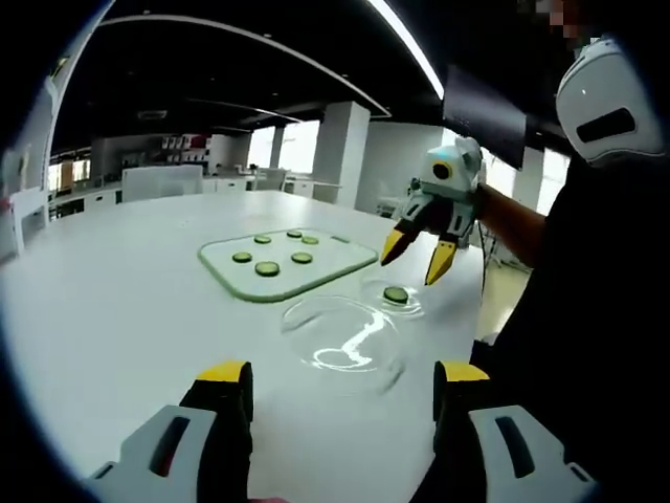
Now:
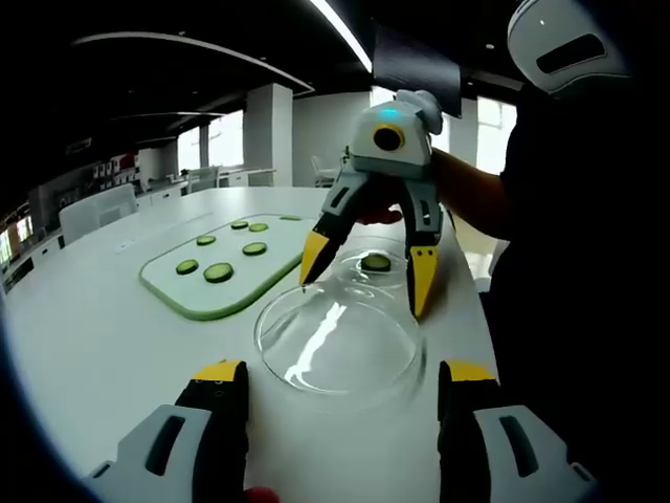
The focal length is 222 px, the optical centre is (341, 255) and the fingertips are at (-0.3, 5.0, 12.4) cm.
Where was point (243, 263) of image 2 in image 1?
[289, 267]
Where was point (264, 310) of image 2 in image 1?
[292, 306]
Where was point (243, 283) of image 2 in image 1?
[287, 281]
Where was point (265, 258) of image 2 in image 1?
[309, 267]
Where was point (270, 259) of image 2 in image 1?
[313, 269]
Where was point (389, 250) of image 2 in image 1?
[412, 288]
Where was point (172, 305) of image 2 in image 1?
[224, 284]
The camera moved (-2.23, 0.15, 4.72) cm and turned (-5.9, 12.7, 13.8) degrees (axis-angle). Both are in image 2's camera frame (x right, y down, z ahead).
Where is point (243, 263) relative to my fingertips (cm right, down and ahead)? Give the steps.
Same point in image 1: (289, 267)
Lens distortion: small
Without the rotation = (289, 267) rotated by (5.9, -12.7, -13.8) degrees = (236, 264)
Parallax in x = 236 − 243 = -7 px, too small to triangulate
Estimated depth ≈ 23.2 cm
Right of the camera ≈ -11.1 cm
Down from the camera ≈ 0.9 cm
Offset = (right, down, depth) − fingertips = (-11.1, 0.9, 23.2) − (-0.3, 5.0, 12.4) = (-10.8, -4.1, 10.8) cm
Between the fingers? no
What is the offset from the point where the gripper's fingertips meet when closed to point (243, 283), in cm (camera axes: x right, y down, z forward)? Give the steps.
Same point in image 1: (287, 281)
Lens distortion: small
Without the rotation = (287, 281) rotated by (5.9, -12.7, -13.8) degrees = (238, 278)
Parallax in x = 238 − 243 = -5 px, too small to triangulate
Estimated depth ≈ 19.5 cm
Right of the camera ≈ -9.3 cm
Down from the camera ≈ 2.7 cm
Offset = (right, down, depth) − fingertips = (-9.3, 2.7, 19.5) − (-0.3, 5.0, 12.4) = (-9.0, -2.3, 7.1) cm
Between the fingers? no
